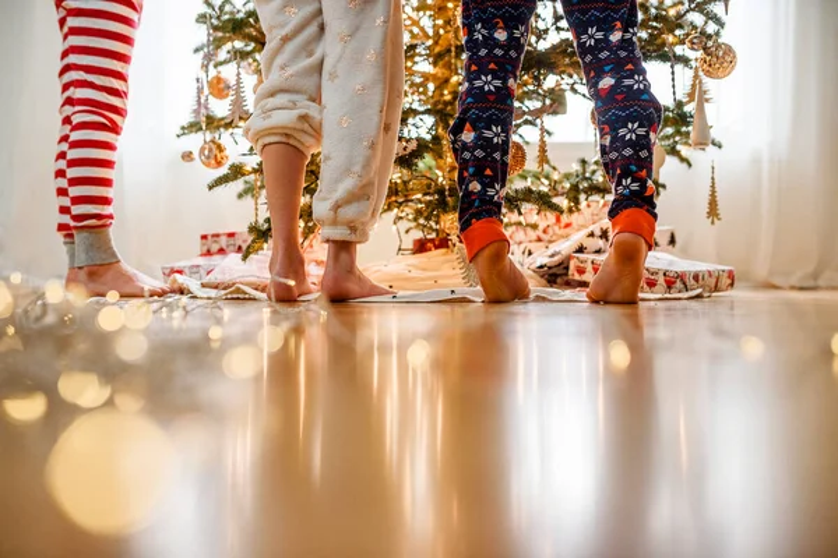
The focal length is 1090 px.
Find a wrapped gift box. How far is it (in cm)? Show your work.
Position in the image: (662, 274)
Edges: (570, 265), (735, 279)
Size in pixels = √((735 - 570)² + (279 - 265)²) = 166 px
Physical size ≈ 32.3 cm
Distance from the camera = focal length · physical size / size in pixels = 1090 · 32.3 / 166 = 212.1 cm
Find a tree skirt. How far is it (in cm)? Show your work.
Position in the image: (397, 271)
Edges: (171, 279), (699, 292)
Size in pixels = √((699 - 171)² + (292 - 279)²) = 528 px
Physical size ≈ 110.5 cm
Distance from the camera = focal length · physical size / size in pixels = 1090 · 110.5 / 528 = 228.1 cm
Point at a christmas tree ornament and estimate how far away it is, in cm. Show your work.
Position in the image: (700, 122)
Edges: (700, 81), (700, 148)
Size in pixels = 148 - 81 = 67 px
Physical size ≈ 14.4 cm
Distance from the camera = focal length · physical size / size in pixels = 1090 · 14.4 / 67 = 234.3 cm
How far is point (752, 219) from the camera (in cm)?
294.8
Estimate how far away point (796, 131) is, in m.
2.807
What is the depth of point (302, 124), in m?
1.643
